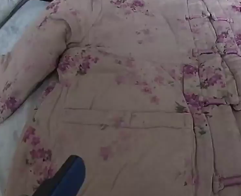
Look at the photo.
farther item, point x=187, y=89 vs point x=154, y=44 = point x=154, y=44
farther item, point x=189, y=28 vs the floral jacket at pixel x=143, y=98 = point x=189, y=28
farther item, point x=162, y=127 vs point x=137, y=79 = point x=137, y=79
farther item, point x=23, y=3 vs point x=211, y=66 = point x=23, y=3
